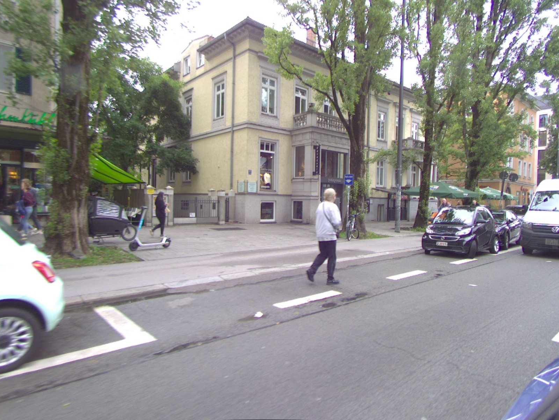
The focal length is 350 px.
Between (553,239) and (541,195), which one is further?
(541,195)

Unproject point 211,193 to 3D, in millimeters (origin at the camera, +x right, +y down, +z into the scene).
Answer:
(-3786, -886, 18991)

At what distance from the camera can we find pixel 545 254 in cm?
1135

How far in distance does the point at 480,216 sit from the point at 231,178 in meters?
12.9

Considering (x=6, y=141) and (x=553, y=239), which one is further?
(x=6, y=141)

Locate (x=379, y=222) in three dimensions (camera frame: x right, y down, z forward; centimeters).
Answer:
(691, 82, 2424)

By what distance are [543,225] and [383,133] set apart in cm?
1914

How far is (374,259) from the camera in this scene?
31.5ft

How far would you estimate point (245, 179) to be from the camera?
64.0 feet

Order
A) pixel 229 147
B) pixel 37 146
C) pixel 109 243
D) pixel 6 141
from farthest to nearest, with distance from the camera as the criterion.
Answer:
pixel 229 147 > pixel 6 141 > pixel 109 243 > pixel 37 146

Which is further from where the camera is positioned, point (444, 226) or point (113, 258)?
point (444, 226)

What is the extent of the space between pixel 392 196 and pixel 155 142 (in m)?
18.5

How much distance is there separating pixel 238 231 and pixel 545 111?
243 feet

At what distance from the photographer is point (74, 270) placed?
6.87 meters

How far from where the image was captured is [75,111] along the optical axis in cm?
725

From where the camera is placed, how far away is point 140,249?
9473 millimetres

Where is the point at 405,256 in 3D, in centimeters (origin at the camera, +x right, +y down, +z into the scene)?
(373, 131, 1043)

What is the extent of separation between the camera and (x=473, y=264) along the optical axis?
30.3 feet

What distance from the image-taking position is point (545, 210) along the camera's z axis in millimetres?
11439

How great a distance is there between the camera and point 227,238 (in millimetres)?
12562

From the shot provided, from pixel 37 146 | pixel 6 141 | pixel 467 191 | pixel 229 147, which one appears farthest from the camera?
pixel 467 191

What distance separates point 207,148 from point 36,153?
15036 millimetres

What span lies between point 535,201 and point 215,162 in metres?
16.2
